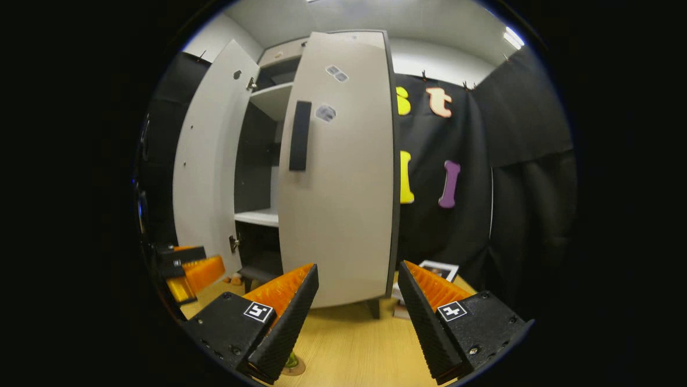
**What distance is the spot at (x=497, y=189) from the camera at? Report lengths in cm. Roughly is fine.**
70

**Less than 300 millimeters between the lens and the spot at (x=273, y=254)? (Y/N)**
N

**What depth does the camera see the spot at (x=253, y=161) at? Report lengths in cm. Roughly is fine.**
62

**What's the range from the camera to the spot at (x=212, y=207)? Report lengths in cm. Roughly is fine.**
41

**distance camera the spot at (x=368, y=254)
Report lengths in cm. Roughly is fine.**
34

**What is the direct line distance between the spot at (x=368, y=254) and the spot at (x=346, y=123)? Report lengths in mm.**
301

